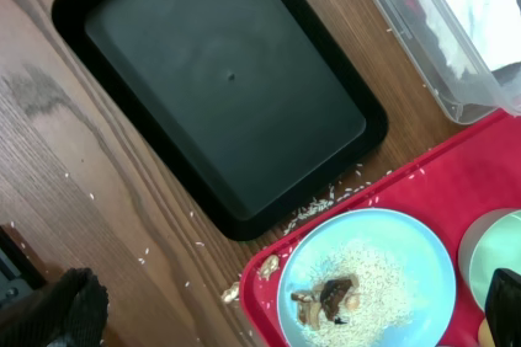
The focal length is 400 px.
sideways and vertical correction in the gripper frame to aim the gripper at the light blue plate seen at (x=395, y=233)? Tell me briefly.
Shift 4.1 inches to the right and 7.5 inches down.
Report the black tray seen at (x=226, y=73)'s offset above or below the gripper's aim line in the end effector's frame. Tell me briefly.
Move 1.4 inches down.
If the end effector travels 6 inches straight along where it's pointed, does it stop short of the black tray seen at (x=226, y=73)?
yes
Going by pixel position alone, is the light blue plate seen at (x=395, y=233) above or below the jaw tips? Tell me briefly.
The light blue plate seen at (x=395, y=233) appears above the jaw tips in the image.
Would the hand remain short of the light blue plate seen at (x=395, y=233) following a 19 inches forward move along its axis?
no
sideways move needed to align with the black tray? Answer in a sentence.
To be in line with the black tray, the fingertips should slide 2.7 inches to the left.
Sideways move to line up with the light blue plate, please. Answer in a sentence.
Relative to the jaws, the side-to-side position of the light blue plate is 4.1 inches to the right.
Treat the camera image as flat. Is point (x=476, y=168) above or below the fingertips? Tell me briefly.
In the camera image, point (x=476, y=168) is above the fingertips.
